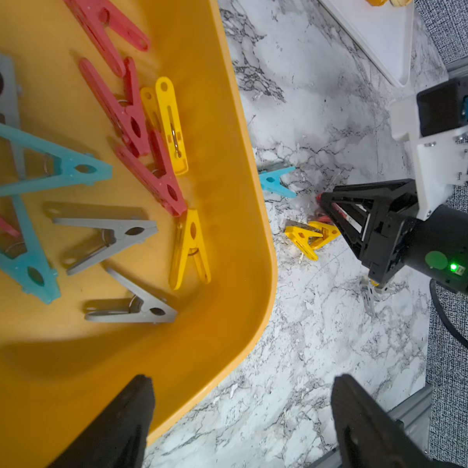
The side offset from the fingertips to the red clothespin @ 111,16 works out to 3in to the left.
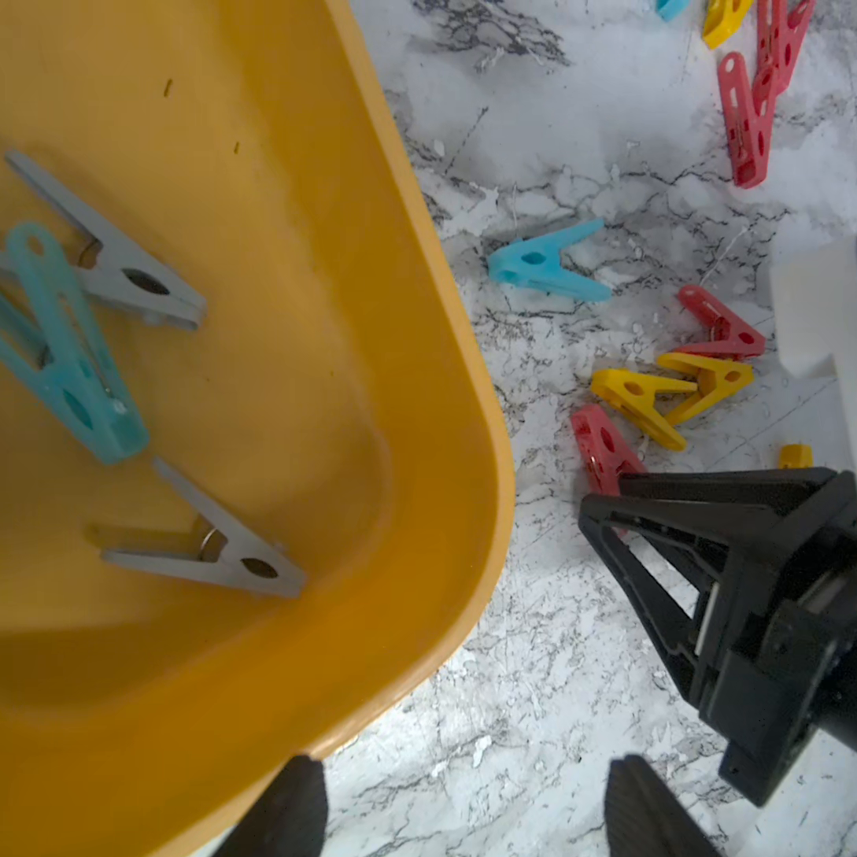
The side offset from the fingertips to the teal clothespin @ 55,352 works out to 4in to the left.
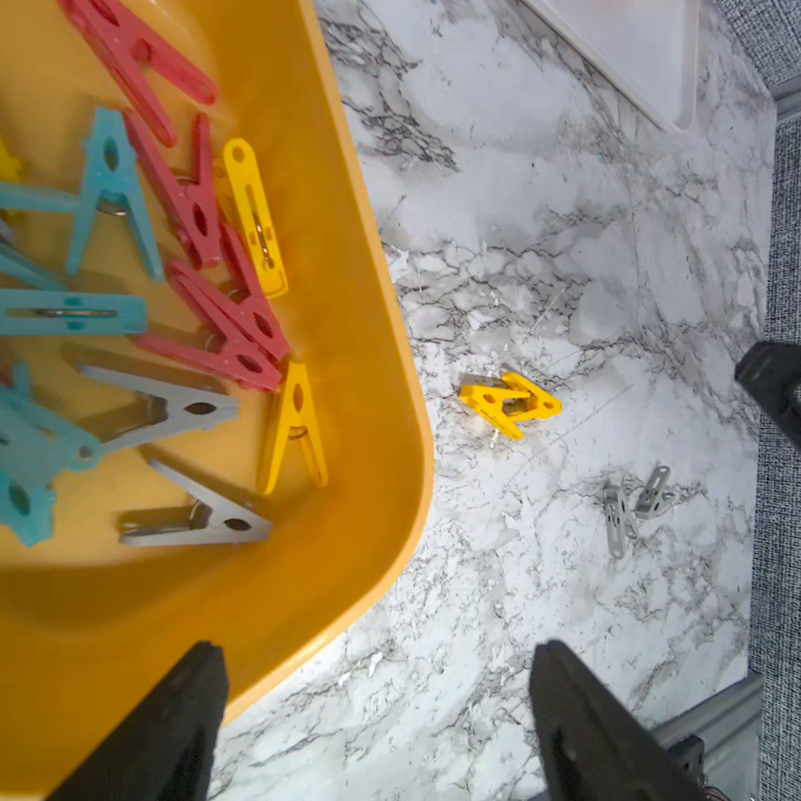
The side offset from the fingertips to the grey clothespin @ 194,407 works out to 3in to the left.
